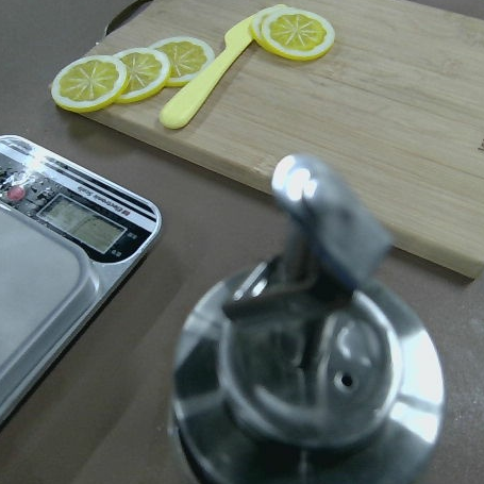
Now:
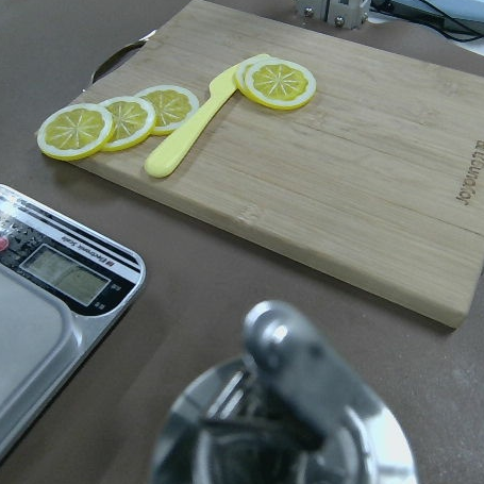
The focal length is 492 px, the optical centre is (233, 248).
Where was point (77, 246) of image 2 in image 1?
[93, 195]
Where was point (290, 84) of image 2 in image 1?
[308, 34]
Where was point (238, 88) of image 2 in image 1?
[255, 39]
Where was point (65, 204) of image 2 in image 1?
[80, 157]
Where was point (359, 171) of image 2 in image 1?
[378, 122]
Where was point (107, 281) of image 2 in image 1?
[124, 229]
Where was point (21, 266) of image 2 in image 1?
[38, 215]
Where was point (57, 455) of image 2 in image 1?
[77, 396]
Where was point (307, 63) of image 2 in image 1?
[325, 13]
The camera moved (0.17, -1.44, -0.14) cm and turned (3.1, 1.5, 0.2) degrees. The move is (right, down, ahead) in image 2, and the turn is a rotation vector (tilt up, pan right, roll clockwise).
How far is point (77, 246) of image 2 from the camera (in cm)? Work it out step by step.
Same point in image 1: (93, 195)
Lens distortion: small
Corrected for the turn = (93, 195) rotated by (-3.1, -1.5, -0.2) degrees = (79, 222)
Parallax in y = 222 − 246 = -24 px
Pixels from centre = 222 − 248 = -26 px
Depth = (focal length × move down − pixels from centre × move ahead) / parallax = (492 × (-1.44) − (-26) × (-0.14)) / (-24) = (-708.48 − 3.64) / (-24) = -712.12 / (-24) = 29.7 cm
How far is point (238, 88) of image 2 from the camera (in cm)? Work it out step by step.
Same point in image 1: (255, 39)
Lens distortion: small
Corrected for the turn = (255, 39) rotated by (-3.1, -1.5, -0.2) degrees = (241, 70)
Parallax in y = 70 − 88 = -18 px
Pixels from centre = 70 − 248 = -178 px
Depth = (focal length × move down − pixels from centre × move ahead) / parallax = (492 × (-1.44) − (-178) × (-0.14)) / (-18) = (-708.48 − 24.92) / (-18) = -733.4 / (-18) = 40.7 cm
